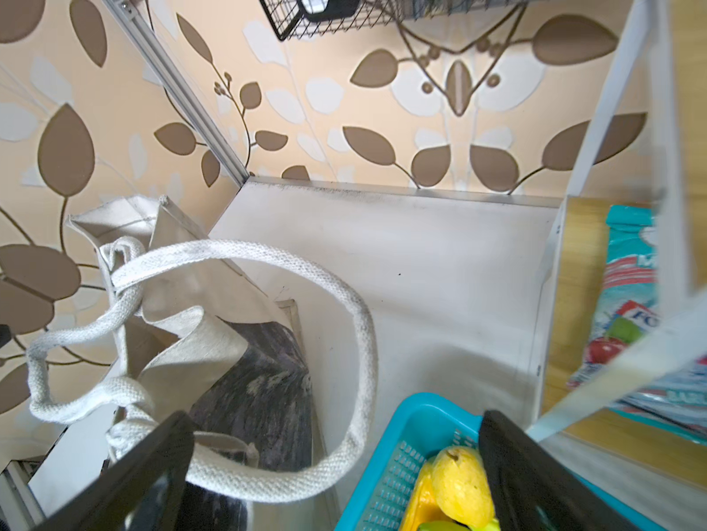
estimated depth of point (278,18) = 281 mm
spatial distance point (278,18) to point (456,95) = 272 mm
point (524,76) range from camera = 388 mm
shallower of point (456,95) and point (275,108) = Point (456,95)
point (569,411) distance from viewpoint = 159 mm
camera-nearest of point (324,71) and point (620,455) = Point (620,455)
